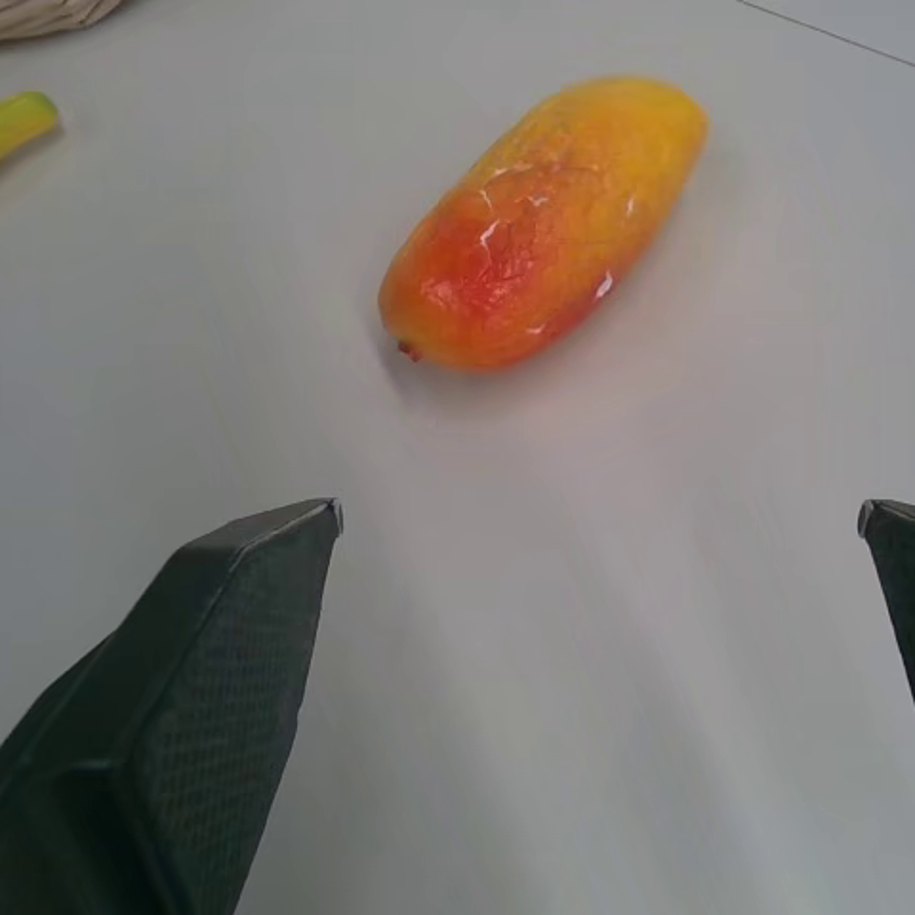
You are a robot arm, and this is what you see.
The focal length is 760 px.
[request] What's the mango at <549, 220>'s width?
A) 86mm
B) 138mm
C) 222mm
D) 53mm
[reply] D
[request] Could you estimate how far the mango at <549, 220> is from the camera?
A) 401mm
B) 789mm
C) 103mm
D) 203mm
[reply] D
